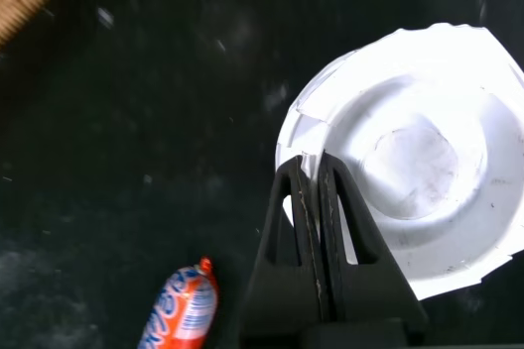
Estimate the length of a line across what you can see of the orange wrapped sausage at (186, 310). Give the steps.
True size ~ 2.8 cm
Edge pixels: (157, 300), (212, 320)
Size in pixels = sqrt((212 - 157)**2 + (320 - 300)**2) = 59 px
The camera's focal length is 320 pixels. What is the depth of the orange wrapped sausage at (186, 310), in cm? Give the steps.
Depth = focal length * true size / size in pixels = 320 * 2.8 / 59 = 15.2 cm
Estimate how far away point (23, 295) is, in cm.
17.3
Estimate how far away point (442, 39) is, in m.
0.113
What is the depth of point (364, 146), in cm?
13.3
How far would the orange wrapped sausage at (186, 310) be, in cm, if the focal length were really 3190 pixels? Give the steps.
Depth = focal length * true size / size in pixels = 3190 * 2.8 / 59 = 151.4 cm
